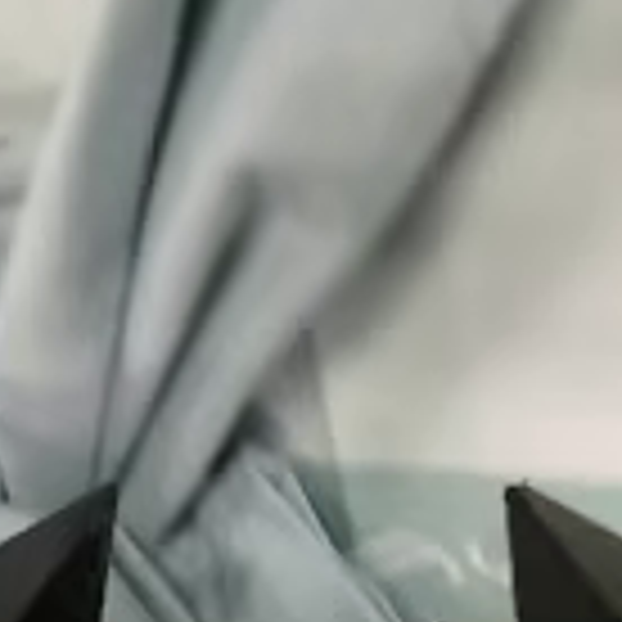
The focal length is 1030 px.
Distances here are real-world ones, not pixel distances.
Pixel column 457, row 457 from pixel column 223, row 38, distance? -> 9.2 cm.
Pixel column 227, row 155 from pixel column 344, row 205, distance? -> 2.6 cm.
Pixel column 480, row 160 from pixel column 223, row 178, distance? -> 5.3 cm.
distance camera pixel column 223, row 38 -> 19.6 cm.
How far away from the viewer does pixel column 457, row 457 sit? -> 20.0 cm.
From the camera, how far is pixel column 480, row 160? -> 17.7 cm.
